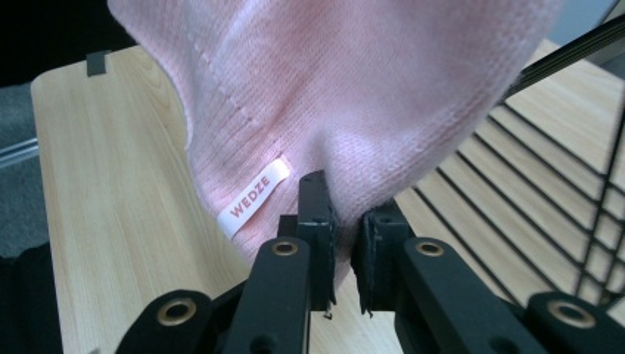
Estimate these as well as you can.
**Question:** From the camera, how far is the pink fabric @ (347, 95)? Round it.
**Answer:** ~10 centimeters

**Question:** Is the white label @ (254, 198) out past 20 centimeters from the camera? Yes or no?
**Answer:** No

**Question:** Tell me the distance between the pink fabric @ (347, 95) and the white label @ (254, 198). Round it.
**Answer:** ~5 centimeters

**Question:** What's the camera depth reading for point (214, 68)? Round it.
**Answer:** ~13 centimeters

**Question:** Am I right that point (304, 270) is closer to the camera than point (68, 273), or not? Yes or no?
**Answer:** Yes

**Question:** depth of point (311, 158)
Round it.
**Answer:** ~11 centimeters

**Question:** In this picture, how far from the camera is point (75, 149)? Round it.
**Answer:** ~31 centimeters

**Question:** Looking at this photo, what's the depth of point (379, 164)? Round it.
**Answer:** ~8 centimeters

